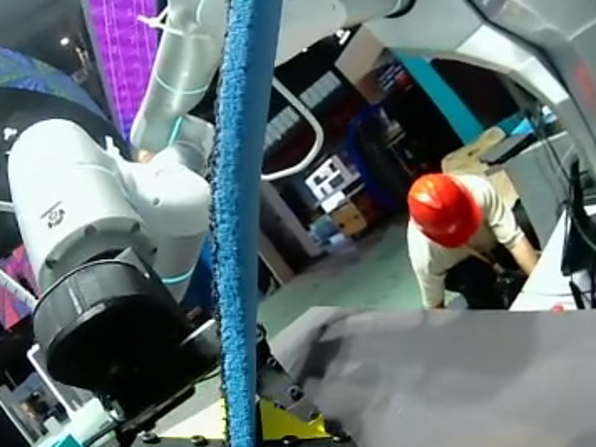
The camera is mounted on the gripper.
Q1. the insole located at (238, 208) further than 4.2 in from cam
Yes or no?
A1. No

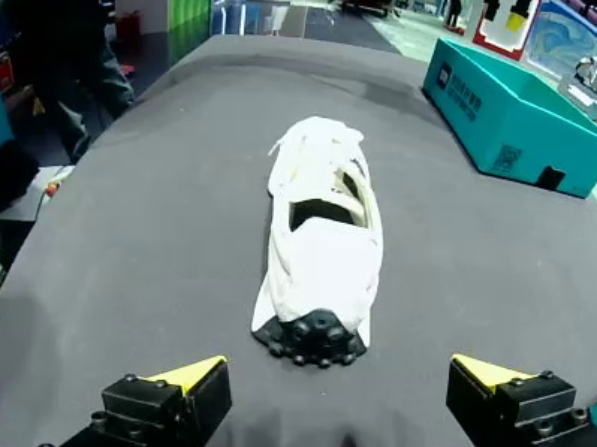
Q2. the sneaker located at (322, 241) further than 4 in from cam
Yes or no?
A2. Yes

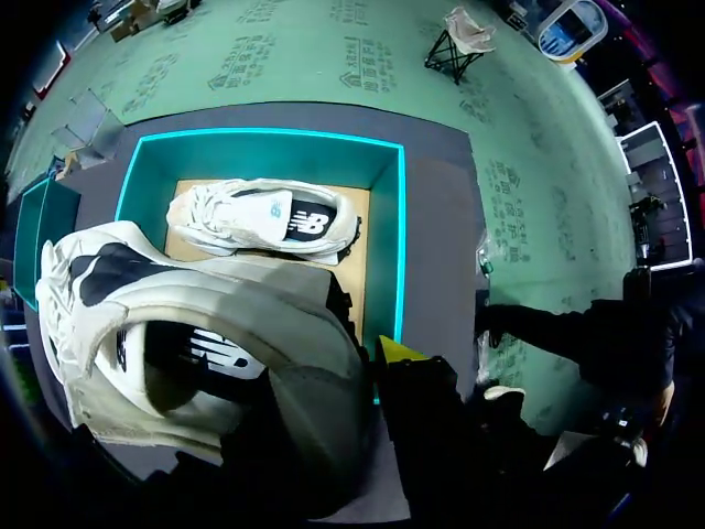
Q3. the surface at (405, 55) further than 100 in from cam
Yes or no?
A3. No

